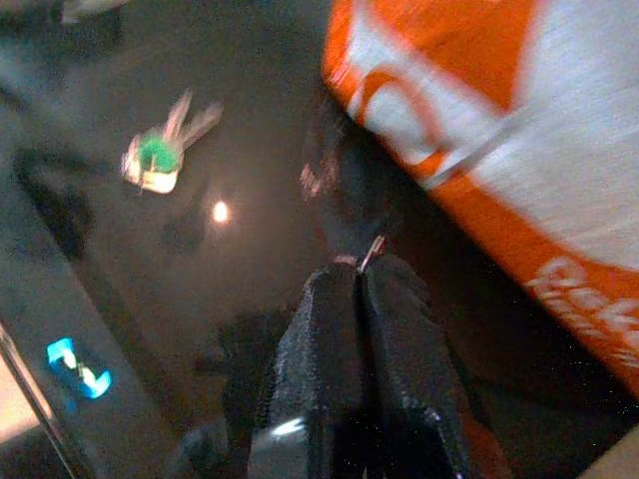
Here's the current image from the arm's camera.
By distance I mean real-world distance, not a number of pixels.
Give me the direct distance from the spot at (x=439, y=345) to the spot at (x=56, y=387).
18.8 centimetres.

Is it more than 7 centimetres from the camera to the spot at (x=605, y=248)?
Yes.

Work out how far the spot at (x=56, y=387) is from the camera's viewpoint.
18.3 centimetres.

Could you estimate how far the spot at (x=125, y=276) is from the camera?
19.8 centimetres.

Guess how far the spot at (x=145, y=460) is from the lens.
17.9 centimetres.

